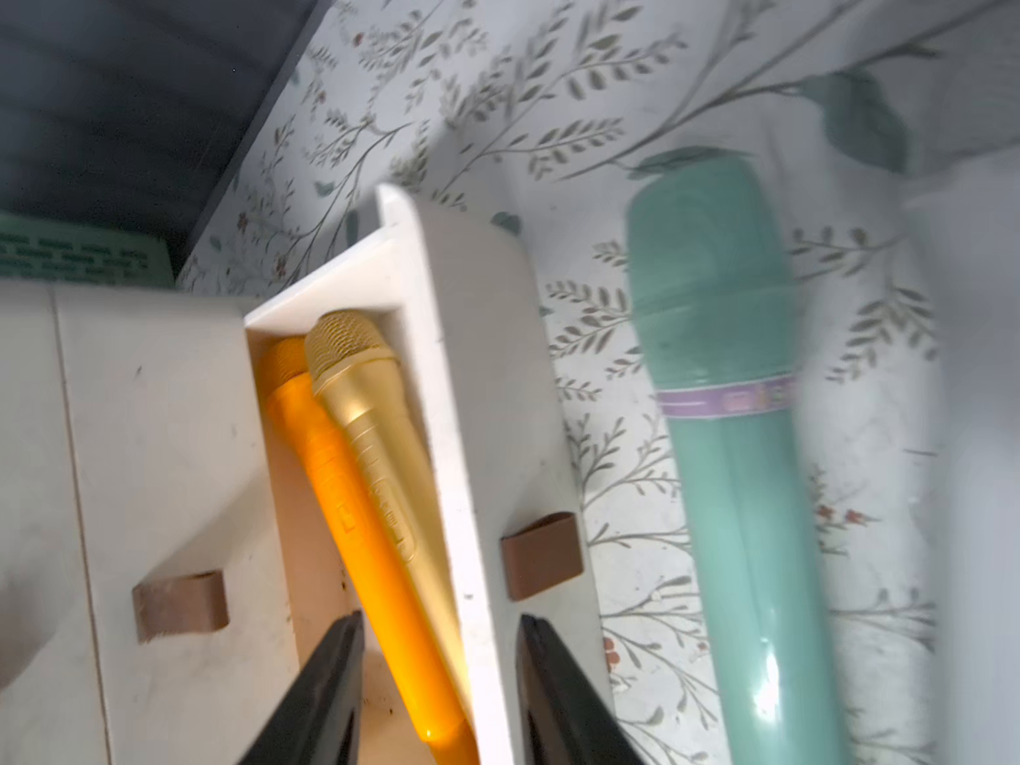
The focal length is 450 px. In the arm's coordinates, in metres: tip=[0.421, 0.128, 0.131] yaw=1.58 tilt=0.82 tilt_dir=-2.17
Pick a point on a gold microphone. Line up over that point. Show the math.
Gold microphone: at (372, 411)
Where the gripper would land: (638, 511)
Gap right in the image ≈ -0.115 m
Gap up in the image ≈ 0.035 m
Image right, in the arm's axes = (cos(yaw), sin(yaw)) = (cos(1.58), sin(1.58)) = (-0.009, 1.000)
Image up, in the arm's axes = (-sin(yaw), cos(yaw)) = (-1.000, -0.009)
Move = gap right × image right + gap up × image up = -0.115 × (-0.009, 1.000) + 0.035 × (-1.000, -0.009) = (-0.034, -0.115) m
New position = tip + move = (0.421, 0.128) + (-0.034, -0.115) = (0.387, 0.013) m
Distance to move = √((-0.034)² + (-0.115)²) = 0.120 m
Lined up to begin with (within 0.02 m)? 0.120 ≥ 0.02, so no
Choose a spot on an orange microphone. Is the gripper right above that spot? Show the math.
Orange microphone: at (351, 522)
Where the gripper would land: (638, 511)
Gap right in the image ≈ -0.138 m
Gap up in the image ≈ -0.024 m
Image right, in the arm's axes = (cos(yaw), sin(yaw)) = (cos(1.58), sin(1.58)) = (-0.009, 1.000)
Image up, in the arm's axes = (-sin(yaw), cos(yaw)) = (-1.000, -0.009)
Move = gap right × image right + gap up × image up = -0.138 × (-0.009, 1.000) + (-0.024) × (-1.000, -0.009) = (0.025, -0.138) m
New position = tip + move = (0.421, 0.128) + (0.025, -0.138) = (0.446, -0.010) m
Distance to move = √(0.025² + (-0.138)²) = 0.140 m
Lined up (within 0.02 m)? 0.140 ≥ 0.02, so no
